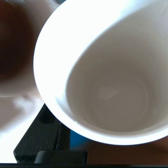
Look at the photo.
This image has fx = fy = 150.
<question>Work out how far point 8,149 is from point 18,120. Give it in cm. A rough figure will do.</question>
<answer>4 centimetres</answer>
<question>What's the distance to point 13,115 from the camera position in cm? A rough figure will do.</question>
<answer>22 centimetres</answer>
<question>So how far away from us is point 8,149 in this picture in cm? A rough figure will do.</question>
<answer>22 centimetres</answer>
